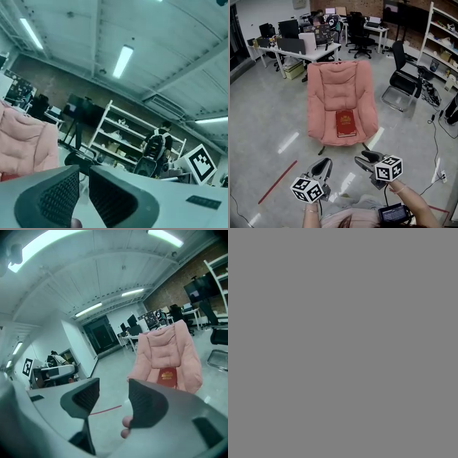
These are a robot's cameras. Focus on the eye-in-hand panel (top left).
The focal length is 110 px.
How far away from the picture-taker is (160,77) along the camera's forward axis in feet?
9.077

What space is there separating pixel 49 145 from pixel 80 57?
3.083m

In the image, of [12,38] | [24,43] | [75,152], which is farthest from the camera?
[24,43]

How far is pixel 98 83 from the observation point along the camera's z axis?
3779 mm

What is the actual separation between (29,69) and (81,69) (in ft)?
6.860

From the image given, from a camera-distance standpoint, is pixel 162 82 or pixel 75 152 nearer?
pixel 75 152

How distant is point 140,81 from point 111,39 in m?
1.525

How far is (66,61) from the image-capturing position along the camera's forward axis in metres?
3.593

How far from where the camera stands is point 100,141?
3274 mm

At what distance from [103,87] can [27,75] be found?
2.974 metres

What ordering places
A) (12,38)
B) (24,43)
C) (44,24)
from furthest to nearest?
(24,43)
(12,38)
(44,24)

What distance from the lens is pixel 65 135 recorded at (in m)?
3.281

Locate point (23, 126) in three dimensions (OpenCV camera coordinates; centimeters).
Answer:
(-68.6, 10.5, 68.3)

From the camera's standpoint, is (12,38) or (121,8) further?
(12,38)

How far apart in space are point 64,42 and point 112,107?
2.353m

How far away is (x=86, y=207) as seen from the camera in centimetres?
119.8

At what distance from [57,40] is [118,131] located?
3.279 m

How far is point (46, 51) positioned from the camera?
10.303ft

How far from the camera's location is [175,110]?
353.8 cm

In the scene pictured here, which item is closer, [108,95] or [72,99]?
[72,99]

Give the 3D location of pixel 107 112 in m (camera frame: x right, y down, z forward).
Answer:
(-0.189, -0.034, 3.475)

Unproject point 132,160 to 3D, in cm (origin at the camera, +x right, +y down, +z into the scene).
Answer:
(57.0, 135.7, 327.9)

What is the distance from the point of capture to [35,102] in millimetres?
2424
